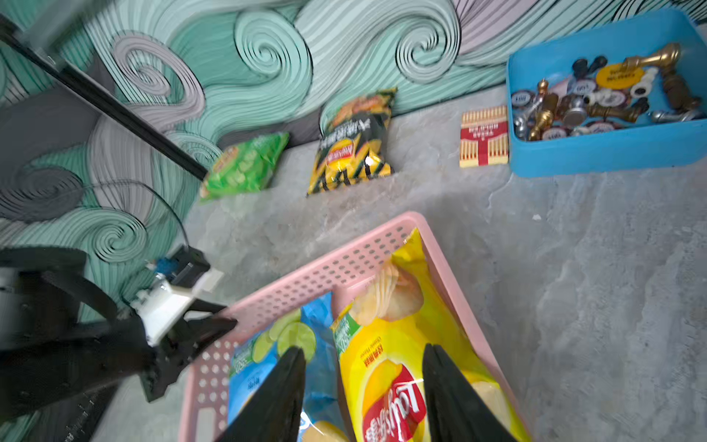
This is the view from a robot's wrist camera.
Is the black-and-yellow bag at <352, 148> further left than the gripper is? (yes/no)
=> yes
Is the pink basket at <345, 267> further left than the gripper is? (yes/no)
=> yes
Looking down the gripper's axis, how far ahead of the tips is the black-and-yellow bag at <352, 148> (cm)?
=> ~38 centimeters
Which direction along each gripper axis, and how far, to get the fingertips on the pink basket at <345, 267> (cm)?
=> left by 2 centimeters, down by 12 centimeters and forward by 21 centimeters
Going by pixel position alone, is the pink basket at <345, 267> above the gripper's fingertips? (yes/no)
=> yes
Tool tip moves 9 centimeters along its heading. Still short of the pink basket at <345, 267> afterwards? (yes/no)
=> yes
